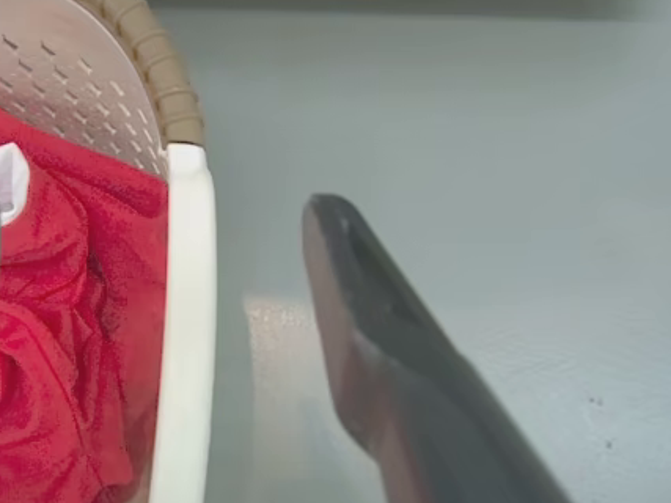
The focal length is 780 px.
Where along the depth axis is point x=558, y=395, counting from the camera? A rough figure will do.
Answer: 29 centimetres
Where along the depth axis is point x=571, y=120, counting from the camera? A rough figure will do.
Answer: 32 centimetres
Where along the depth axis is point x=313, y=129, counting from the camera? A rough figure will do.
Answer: 32 centimetres
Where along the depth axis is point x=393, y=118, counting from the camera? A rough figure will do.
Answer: 32 centimetres
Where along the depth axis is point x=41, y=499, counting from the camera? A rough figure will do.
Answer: 20 centimetres
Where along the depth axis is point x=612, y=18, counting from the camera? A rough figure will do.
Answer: 33 centimetres
